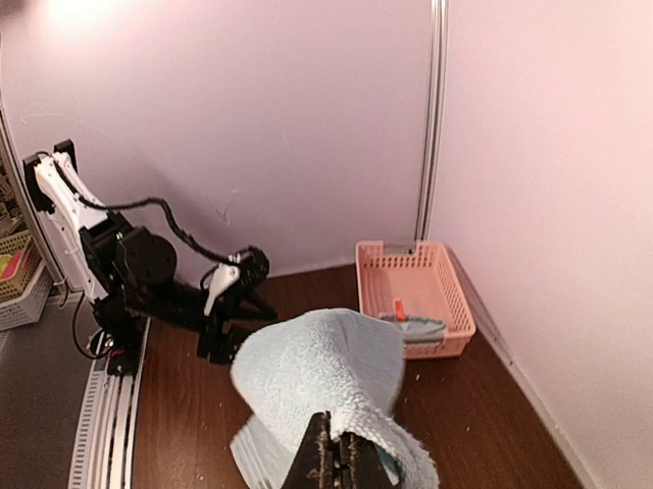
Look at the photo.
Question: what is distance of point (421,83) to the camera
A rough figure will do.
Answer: roughly 738 mm

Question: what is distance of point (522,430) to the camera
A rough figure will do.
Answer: roughly 471 mm

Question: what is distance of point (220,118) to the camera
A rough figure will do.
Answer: roughly 672 mm

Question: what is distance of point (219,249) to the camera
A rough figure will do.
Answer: roughly 844 mm

